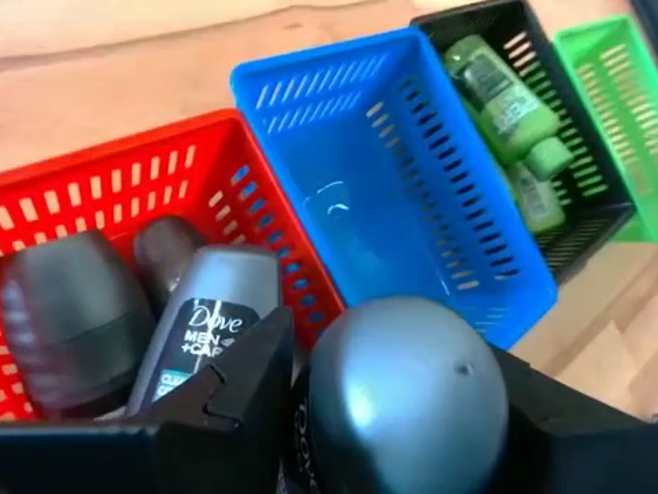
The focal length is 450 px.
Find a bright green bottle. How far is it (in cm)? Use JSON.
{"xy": [517, 121], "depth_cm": 25.8}
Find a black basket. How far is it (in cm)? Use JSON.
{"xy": [592, 192], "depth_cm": 29.2}
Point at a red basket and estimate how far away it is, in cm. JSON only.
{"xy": [188, 169], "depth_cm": 18.1}
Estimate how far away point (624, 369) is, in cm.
32.1
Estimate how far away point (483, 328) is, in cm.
22.0
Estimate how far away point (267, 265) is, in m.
0.151
